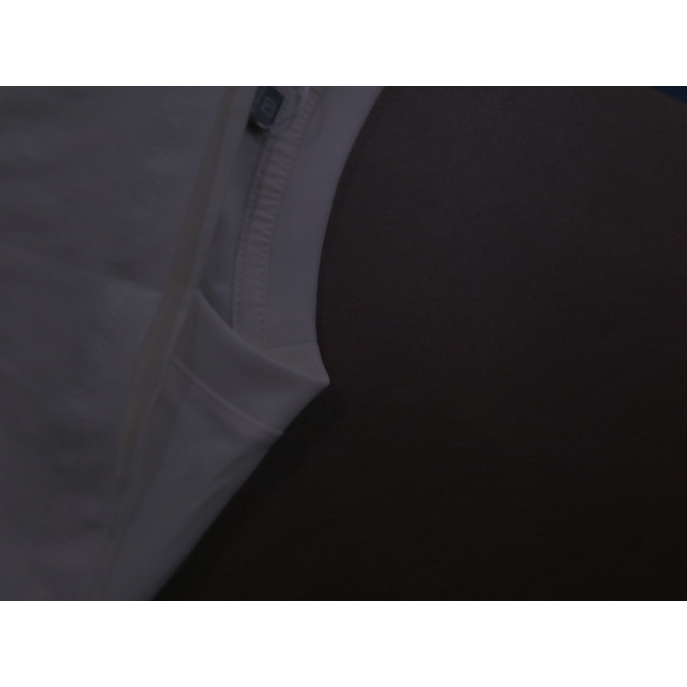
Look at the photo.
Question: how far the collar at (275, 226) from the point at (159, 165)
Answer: 1.6 inches

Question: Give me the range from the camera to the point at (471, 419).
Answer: 7.0 inches

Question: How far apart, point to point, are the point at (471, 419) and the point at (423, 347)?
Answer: 1.2 inches

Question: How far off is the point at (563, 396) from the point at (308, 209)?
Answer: 4.5 inches

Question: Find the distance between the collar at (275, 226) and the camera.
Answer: 6.6 inches

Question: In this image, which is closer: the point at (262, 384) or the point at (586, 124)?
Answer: The point at (262, 384)

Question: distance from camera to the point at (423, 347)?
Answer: 6.9 inches

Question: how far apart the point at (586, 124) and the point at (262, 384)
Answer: 6.4 inches

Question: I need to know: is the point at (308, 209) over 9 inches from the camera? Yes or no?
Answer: No

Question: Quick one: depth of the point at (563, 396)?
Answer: 7.3 inches

